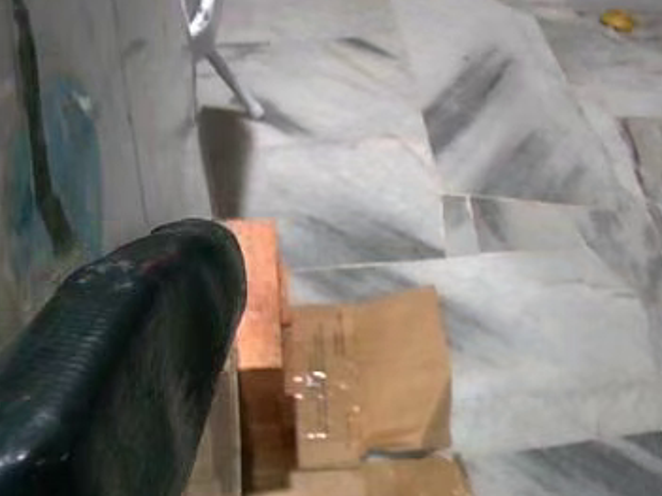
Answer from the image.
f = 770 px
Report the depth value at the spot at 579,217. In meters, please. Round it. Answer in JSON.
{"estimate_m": 1.20}
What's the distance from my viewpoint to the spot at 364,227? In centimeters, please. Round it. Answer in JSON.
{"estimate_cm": 116}
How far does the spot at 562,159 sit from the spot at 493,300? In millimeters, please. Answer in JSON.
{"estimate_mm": 350}
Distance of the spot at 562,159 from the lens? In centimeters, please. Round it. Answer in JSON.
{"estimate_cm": 129}
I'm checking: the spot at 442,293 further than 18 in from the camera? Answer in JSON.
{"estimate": true}
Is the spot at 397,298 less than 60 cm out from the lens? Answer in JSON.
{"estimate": false}
